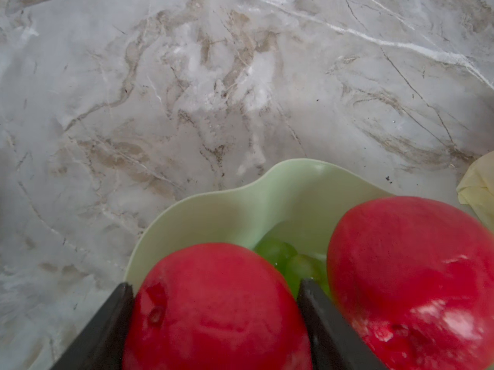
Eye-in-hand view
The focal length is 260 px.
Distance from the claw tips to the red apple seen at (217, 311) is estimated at 32 mm.
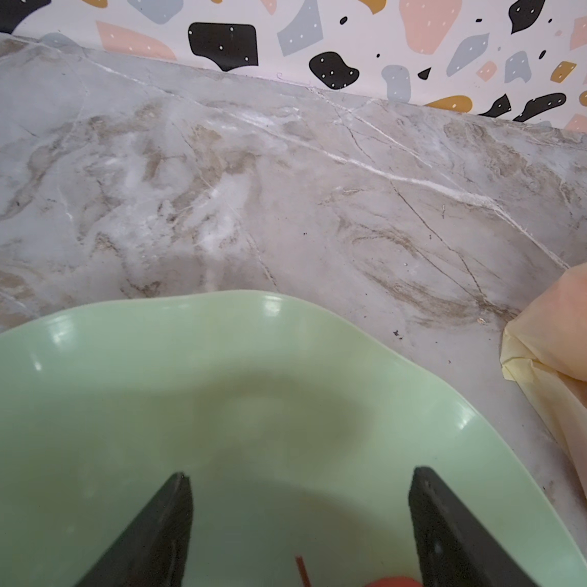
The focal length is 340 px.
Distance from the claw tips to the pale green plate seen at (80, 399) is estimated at 72 mm.
